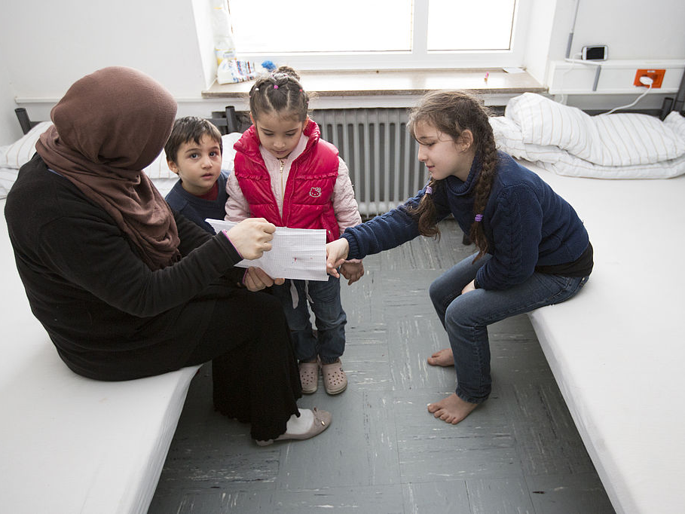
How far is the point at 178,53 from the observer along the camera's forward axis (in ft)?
7.93

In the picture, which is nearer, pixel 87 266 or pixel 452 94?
pixel 87 266

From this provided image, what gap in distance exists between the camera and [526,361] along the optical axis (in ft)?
6.13

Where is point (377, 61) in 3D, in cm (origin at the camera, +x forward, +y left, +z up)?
(274, -19, 107)

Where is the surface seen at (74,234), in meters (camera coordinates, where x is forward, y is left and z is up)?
(1.02, 0.55, 0.05)

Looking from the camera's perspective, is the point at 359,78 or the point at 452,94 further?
the point at 359,78

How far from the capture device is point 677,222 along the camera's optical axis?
1.91m

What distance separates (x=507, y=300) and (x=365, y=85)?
147 cm

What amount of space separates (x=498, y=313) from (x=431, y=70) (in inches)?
68.3

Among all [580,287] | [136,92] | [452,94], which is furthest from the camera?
[580,287]

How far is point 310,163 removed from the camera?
4.88 feet

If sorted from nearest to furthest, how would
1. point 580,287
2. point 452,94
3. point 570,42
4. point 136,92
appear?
point 136,92 → point 452,94 → point 580,287 → point 570,42

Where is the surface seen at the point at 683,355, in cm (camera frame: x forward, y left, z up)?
(130, -89, -26)

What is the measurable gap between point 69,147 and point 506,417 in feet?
4.86

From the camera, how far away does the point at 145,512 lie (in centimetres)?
107

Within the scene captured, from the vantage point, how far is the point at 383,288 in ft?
7.49

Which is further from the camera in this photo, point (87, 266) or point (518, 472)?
point (518, 472)

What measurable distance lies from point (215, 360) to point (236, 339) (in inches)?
8.4

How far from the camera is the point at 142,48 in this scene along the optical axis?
2.41 m

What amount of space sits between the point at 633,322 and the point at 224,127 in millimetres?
2008

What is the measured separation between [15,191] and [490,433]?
146cm

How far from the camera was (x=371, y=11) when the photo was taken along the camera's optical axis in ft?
8.70

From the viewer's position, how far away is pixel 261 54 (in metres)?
2.71
